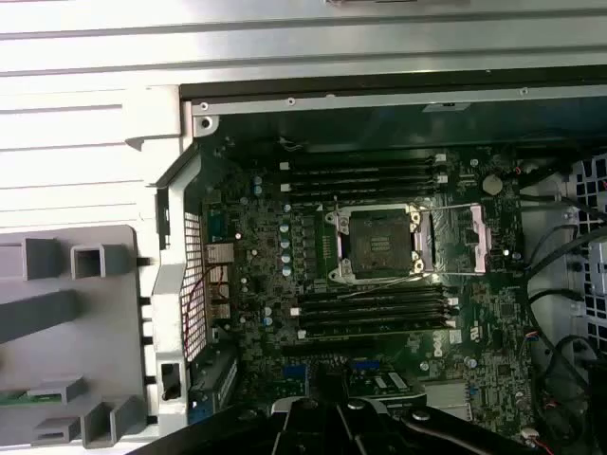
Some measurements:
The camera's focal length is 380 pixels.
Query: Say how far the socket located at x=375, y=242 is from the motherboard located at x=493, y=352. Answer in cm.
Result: 15.9cm.
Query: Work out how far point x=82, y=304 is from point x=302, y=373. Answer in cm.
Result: 22.7cm.
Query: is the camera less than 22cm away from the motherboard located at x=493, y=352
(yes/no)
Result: No.
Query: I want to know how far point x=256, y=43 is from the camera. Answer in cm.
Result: 38.5cm.
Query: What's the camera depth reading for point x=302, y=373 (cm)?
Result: 35.7cm.
